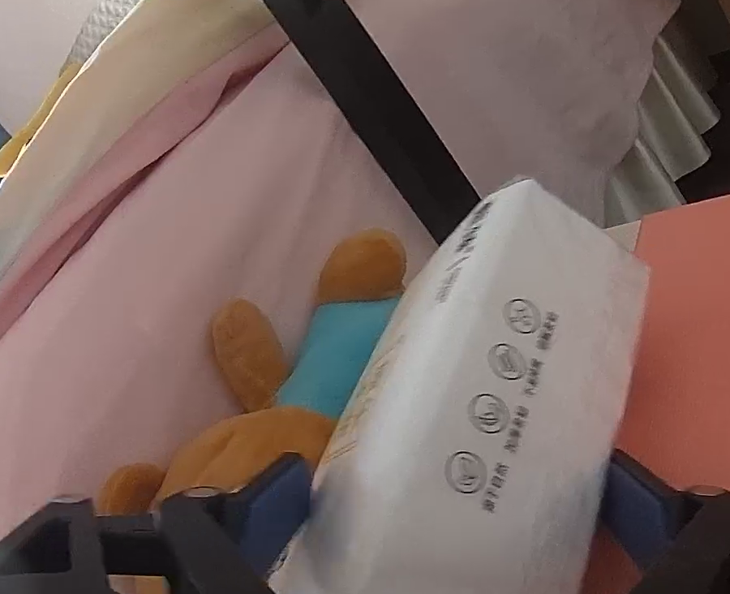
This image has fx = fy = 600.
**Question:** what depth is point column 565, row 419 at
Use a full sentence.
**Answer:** From the lens, point column 565, row 419 is about 0.112 metres away.

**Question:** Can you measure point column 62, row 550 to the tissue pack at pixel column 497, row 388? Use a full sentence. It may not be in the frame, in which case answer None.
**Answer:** A string stretched from point column 62, row 550 to the tissue pack at pixel column 497, row 388 would measure 0.083 metres.

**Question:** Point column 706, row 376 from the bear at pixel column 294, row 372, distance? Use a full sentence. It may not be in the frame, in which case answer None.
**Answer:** The actual distance between point column 706, row 376 and the bear at pixel column 294, row 372 is close to 0.169 metres.

